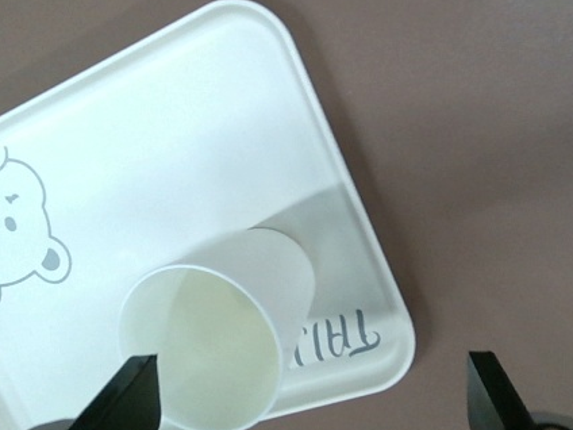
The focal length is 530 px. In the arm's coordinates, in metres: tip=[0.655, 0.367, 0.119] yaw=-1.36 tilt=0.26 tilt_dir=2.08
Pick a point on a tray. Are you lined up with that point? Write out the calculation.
Tray: at (157, 156)
Going straight down, the gripper lands at: (378, 245)
Gap right in the image ≈ -0.126 m
Gap up in the image ≈ 0.044 m
Image right, in the arm's axes = (cos(yaw), sin(yaw)) = (cos(-1.36), sin(-1.36)) = (0.209, -0.978)
Image up, in the arm's axes = (-sin(yaw), cos(yaw)) = (0.978, 0.209)
Move = gap right × image right + gap up × image up = -0.126 × (0.209, -0.978) + 0.044 × (0.978, 0.209) = (0.017, 0.132) m
Target = tip + move = (0.655, 0.367) + (0.017, 0.132) = (0.672, 0.499) m
Distance to move = √(0.017² + 0.132²) = 0.133 m
Lined up (within 0.02 m)? 0.133 ≥ 0.02, so no
